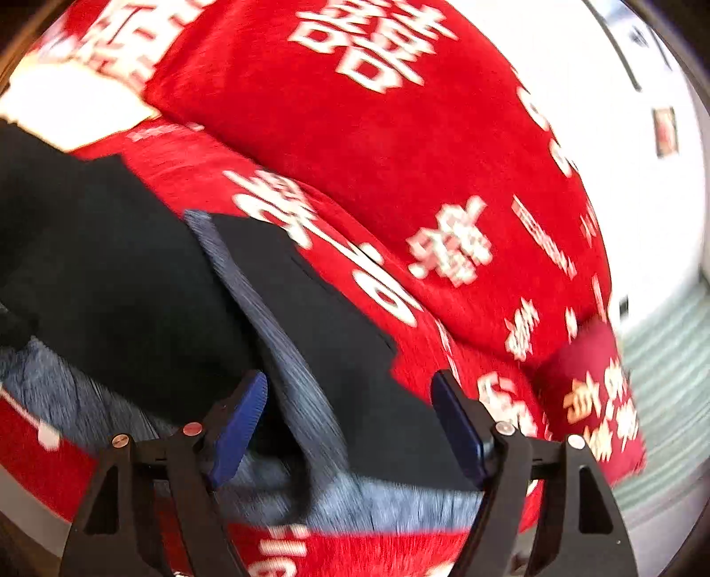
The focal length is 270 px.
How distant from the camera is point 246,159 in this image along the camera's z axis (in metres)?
0.400

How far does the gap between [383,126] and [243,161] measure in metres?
0.239

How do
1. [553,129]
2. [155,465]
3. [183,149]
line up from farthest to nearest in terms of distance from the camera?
[553,129]
[183,149]
[155,465]

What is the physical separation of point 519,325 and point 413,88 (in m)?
0.641

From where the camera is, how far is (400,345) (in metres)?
0.367

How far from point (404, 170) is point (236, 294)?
0.388 metres

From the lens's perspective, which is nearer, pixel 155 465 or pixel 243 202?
pixel 155 465

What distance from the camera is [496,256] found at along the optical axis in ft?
1.886

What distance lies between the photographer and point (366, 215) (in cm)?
48.1

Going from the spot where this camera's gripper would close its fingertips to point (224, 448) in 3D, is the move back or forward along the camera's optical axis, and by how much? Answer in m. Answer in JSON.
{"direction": "back", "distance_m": 0.061}

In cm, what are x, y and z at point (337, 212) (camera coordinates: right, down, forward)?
(-2.0, -14.9, 45.6)

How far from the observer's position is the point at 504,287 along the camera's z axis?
61.2 cm

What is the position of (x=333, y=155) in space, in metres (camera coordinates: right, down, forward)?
(-0.025, -0.237, 0.406)

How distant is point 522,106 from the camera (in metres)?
0.388

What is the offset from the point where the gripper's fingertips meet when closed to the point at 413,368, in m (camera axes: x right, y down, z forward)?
(0.086, 0.057, 0.228)

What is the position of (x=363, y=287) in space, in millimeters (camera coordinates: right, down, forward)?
(20, -17, 388)

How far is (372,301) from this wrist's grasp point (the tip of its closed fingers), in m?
0.256

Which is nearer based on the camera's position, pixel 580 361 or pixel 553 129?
pixel 553 129

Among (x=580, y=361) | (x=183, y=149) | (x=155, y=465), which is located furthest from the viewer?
(x=580, y=361)

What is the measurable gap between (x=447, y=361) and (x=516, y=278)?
0.352 m

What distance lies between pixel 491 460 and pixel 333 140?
1.484 feet

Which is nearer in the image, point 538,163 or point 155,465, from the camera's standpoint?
point 155,465

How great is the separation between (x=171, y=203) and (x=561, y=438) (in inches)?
46.23

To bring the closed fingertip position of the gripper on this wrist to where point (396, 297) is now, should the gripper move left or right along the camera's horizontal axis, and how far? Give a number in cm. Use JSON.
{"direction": "right", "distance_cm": 7.6}

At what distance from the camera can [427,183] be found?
0.451 meters

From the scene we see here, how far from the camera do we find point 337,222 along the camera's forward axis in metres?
0.454

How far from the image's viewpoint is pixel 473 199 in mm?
488
